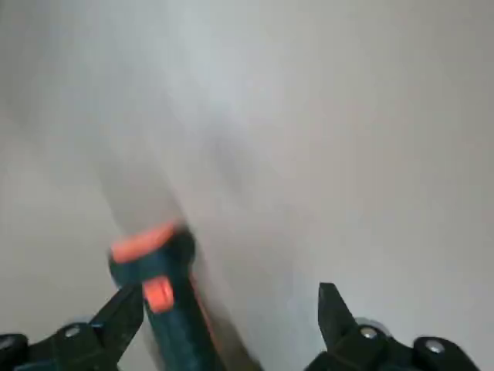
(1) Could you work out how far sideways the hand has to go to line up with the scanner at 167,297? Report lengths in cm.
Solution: 4.1 cm to the left
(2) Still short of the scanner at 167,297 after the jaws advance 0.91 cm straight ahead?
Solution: yes
